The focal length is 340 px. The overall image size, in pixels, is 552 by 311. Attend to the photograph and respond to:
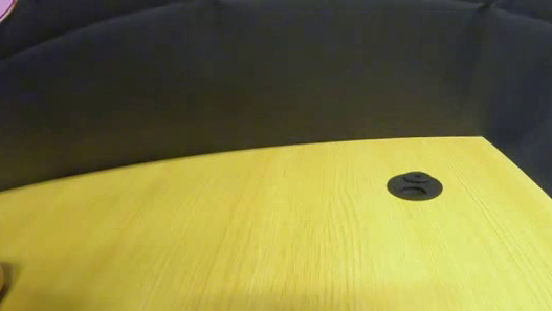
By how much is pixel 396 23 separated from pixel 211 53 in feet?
0.671

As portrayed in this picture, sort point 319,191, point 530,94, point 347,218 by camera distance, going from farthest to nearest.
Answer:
point 530,94 → point 319,191 → point 347,218

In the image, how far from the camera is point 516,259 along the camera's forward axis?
17.7 centimetres

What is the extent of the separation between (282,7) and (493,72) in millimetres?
262

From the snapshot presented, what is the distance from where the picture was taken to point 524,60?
329mm

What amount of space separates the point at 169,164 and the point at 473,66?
0.410 meters

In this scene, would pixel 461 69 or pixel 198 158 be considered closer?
pixel 461 69

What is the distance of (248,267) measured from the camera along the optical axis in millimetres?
225

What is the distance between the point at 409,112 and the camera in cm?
39.0

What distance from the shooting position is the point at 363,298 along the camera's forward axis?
177 millimetres

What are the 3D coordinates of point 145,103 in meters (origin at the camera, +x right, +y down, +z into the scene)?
(-0.165, -0.081, 0.402)

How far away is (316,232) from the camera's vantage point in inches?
9.92

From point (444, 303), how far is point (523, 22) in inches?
15.14

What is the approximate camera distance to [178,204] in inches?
13.27

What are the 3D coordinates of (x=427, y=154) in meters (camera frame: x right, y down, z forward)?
(0.170, -0.007, 0.357)

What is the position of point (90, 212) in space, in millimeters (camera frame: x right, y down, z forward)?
(-229, 62, 364)

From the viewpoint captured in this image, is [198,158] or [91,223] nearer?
[91,223]

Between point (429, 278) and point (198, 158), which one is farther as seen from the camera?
point (198, 158)

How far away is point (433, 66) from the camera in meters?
0.355

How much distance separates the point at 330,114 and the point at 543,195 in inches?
10.15

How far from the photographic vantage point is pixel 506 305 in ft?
0.470

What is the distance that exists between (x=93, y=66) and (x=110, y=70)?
0.027 m

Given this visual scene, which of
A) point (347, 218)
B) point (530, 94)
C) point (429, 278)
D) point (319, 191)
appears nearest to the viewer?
point (429, 278)
